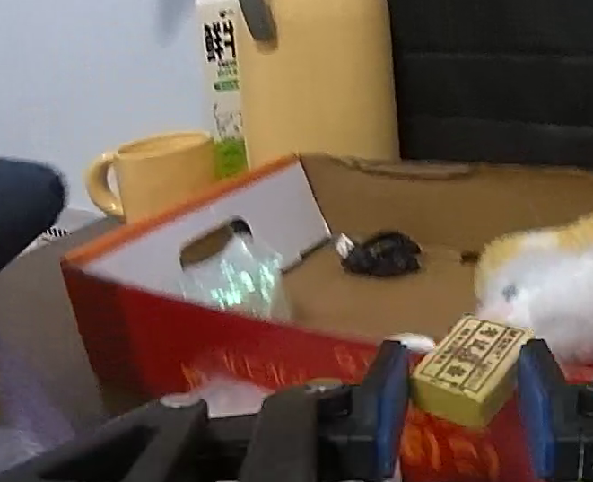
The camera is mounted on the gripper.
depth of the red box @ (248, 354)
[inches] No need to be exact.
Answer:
I'd estimate 11 inches.
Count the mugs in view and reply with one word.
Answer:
One
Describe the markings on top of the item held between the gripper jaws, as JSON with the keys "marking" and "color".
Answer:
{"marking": "printed characters and lines", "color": "dark"}
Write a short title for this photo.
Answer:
Gripper holding a small box
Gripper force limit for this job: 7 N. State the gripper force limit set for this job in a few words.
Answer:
7 N
